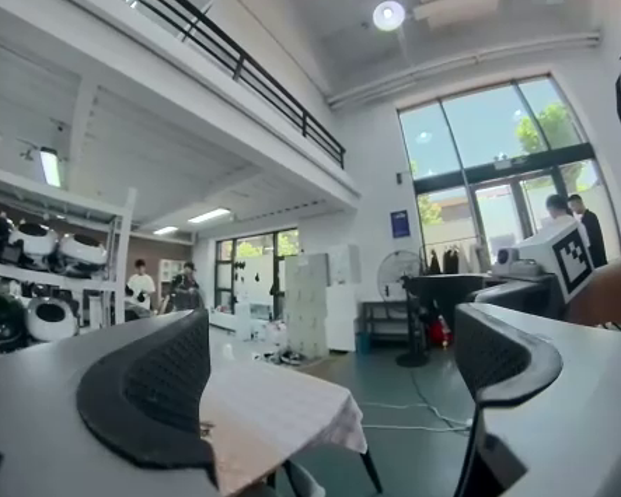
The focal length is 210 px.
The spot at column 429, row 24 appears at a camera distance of 2.35 meters.
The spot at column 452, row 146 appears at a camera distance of 3.32 meters.
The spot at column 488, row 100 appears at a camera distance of 2.82 meters.
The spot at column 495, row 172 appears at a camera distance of 2.86 meters.
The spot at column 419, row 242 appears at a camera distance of 3.44 meters.
